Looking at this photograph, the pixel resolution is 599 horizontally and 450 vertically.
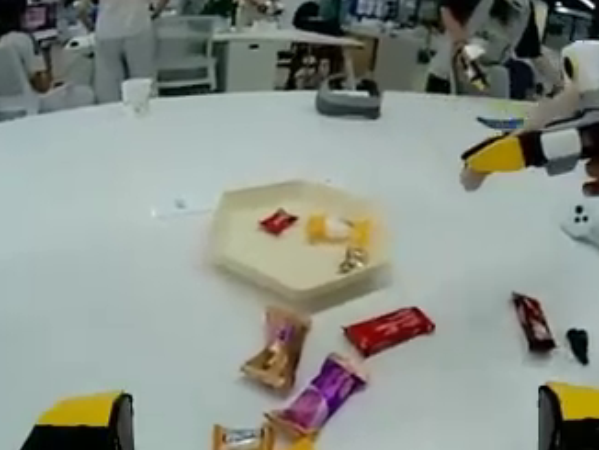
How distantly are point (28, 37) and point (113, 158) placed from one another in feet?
5.519

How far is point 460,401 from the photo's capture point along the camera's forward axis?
279 mm

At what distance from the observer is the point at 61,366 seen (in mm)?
271

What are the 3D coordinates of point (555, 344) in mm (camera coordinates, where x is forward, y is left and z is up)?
(316, -254, -123)

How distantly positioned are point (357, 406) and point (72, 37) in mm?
2858

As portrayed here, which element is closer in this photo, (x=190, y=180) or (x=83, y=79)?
(x=190, y=180)

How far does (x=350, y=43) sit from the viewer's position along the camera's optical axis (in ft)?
10.569

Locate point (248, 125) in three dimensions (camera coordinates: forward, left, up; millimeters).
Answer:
(812, 110, 211)

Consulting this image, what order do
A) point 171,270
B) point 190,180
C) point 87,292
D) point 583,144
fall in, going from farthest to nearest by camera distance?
1. point 190,180
2. point 171,270
3. point 87,292
4. point 583,144

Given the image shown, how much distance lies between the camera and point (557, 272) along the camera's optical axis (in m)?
0.438

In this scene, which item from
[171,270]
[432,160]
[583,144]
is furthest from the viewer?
[432,160]

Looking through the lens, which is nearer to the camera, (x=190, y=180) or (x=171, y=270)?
(x=171, y=270)

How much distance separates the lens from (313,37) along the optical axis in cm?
296.8

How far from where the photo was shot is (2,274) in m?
0.348

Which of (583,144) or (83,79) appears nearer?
(583,144)

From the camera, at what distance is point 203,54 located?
2.624 meters

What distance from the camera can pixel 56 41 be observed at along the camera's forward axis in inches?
81.14

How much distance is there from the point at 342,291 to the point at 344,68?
3464 millimetres

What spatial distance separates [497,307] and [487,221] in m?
0.202

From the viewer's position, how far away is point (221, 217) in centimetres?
45.3

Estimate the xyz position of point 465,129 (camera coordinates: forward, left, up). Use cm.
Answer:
(97.3, -45.1, 26.0)

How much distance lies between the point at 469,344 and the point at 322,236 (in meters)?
0.203

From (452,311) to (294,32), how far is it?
3.441m
